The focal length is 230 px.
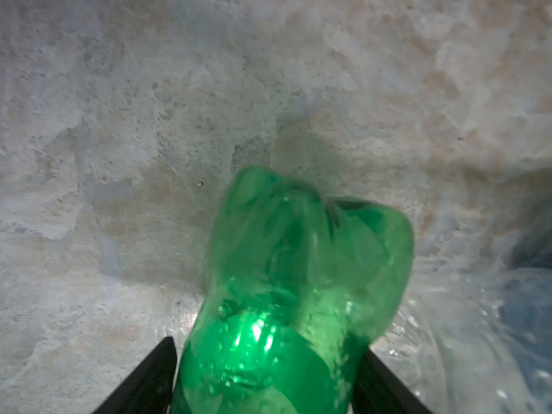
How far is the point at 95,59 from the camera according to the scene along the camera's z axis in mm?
96

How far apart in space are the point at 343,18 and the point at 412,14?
0.028m

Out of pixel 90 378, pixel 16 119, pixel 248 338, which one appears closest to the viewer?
pixel 248 338

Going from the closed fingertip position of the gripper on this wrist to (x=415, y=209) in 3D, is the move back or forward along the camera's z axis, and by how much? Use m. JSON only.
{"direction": "forward", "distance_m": 0.023}

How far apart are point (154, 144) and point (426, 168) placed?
4.92 inches

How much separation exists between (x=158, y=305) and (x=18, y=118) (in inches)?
4.04

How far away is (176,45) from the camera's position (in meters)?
0.097

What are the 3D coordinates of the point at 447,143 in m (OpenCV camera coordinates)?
(0.077, -0.027, 0.112)

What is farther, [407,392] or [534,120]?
[534,120]

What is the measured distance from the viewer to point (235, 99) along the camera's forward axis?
0.336 feet

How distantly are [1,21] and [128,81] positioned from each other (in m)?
0.056

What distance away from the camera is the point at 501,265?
4.83 inches

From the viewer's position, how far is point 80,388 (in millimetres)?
117

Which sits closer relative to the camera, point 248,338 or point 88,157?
point 248,338

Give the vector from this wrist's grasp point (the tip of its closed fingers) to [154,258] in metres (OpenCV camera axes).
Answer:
(-0.052, -0.029, 0.017)

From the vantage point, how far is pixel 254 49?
0.329ft

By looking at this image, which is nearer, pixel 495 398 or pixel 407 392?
pixel 407 392

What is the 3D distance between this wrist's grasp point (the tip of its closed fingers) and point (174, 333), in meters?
0.052

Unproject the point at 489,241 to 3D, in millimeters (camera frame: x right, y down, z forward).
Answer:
(103, 16, 120)

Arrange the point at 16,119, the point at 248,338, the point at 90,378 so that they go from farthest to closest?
the point at 90,378, the point at 16,119, the point at 248,338

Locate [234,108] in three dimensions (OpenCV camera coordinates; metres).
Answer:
(-0.019, -0.041, 0.103)

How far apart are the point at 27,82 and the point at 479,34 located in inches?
7.66

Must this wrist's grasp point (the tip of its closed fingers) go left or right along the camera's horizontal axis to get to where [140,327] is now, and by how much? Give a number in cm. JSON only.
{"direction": "left", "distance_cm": 6.2}

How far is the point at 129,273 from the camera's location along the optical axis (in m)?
0.110

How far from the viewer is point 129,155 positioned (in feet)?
0.335

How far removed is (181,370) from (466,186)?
0.451ft

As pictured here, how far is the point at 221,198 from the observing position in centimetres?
10.8
